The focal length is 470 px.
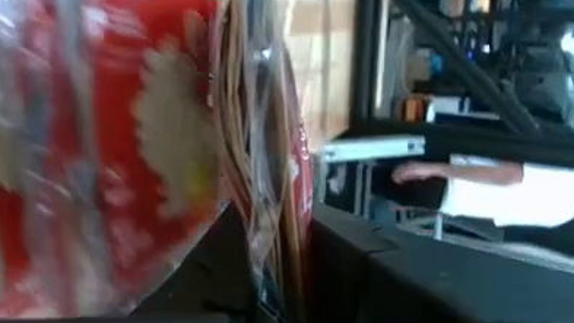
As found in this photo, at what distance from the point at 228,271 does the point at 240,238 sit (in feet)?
0.040

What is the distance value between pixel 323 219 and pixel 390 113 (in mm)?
710

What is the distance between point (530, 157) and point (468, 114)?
0.100 metres

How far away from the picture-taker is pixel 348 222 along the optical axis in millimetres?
86

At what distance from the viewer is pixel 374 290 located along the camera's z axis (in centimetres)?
6.6

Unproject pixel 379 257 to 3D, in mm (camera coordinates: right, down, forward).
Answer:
(12, 13, 66)

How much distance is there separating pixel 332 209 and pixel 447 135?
66.5 cm

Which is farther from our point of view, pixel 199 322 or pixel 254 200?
pixel 254 200

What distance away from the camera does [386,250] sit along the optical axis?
0.070m

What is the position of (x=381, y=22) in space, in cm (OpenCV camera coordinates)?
(13.4, -20.0, 69.6)

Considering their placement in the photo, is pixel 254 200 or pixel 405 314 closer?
pixel 405 314

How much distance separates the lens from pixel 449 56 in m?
0.696

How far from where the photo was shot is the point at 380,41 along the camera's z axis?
0.705 m

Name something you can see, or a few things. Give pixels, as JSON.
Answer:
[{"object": "red popcorn bag", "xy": [3, 122]}]

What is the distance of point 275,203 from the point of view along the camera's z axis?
0.089 m

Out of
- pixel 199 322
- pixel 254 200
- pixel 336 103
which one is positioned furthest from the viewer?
pixel 336 103

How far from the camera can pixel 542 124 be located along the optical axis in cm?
67.4

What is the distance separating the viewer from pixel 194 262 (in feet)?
0.244
